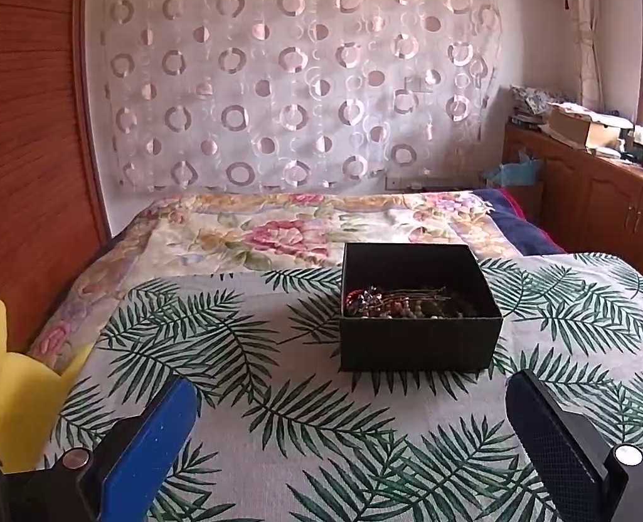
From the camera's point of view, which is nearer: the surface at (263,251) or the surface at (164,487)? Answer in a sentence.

Between the surface at (263,251) and the surface at (164,487), the one that comes first in depth is the surface at (164,487).

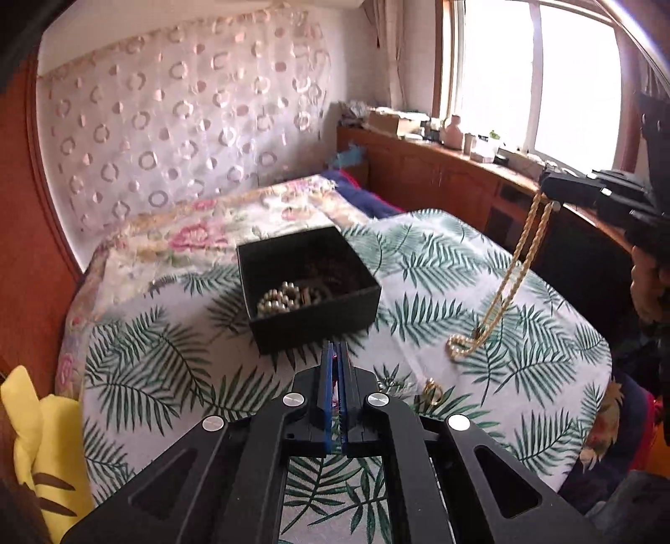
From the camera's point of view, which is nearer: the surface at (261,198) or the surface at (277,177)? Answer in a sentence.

Between the surface at (261,198) and the surface at (277,177), the one that comes first in depth is the surface at (261,198).

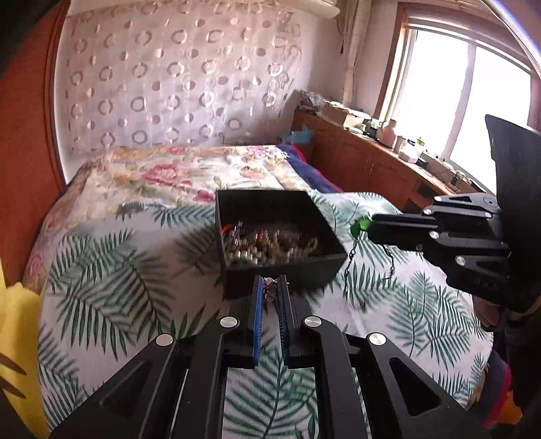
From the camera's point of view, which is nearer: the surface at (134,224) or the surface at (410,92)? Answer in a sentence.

Between the surface at (134,224) and the surface at (410,92), the one that comes first in depth is the surface at (134,224).

